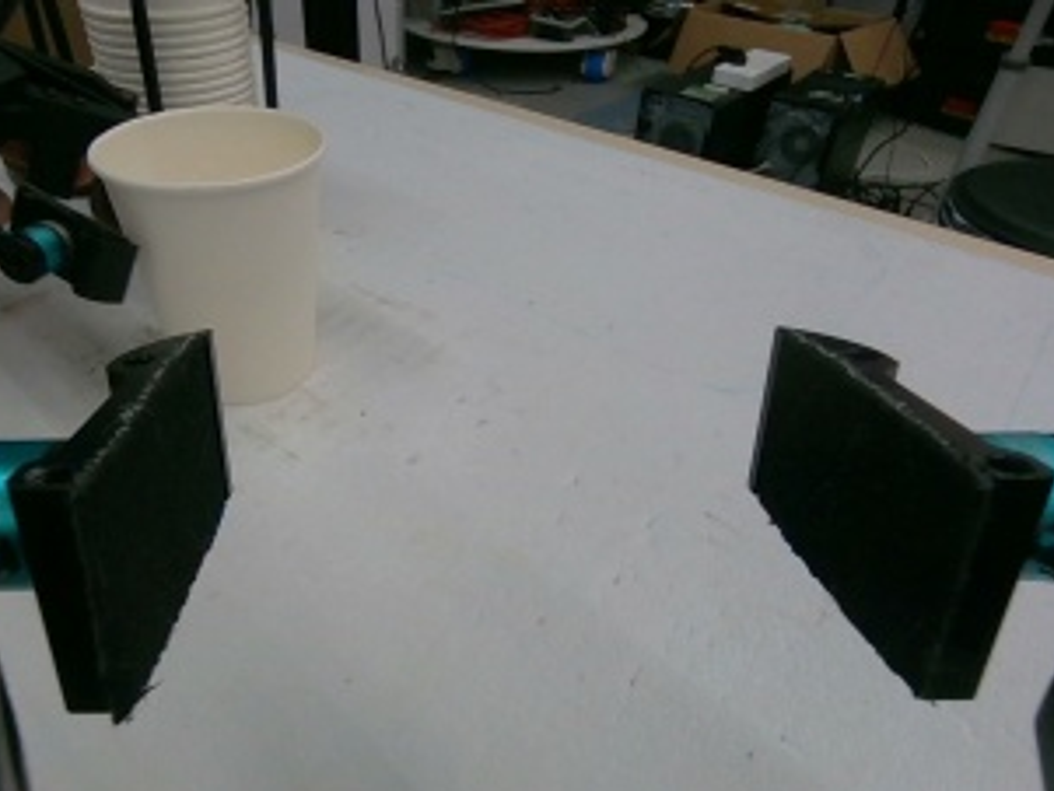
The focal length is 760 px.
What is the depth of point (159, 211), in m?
0.23
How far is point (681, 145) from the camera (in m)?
1.54
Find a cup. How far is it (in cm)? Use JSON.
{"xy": [246, 264], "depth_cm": 24.7}
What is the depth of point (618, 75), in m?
2.90
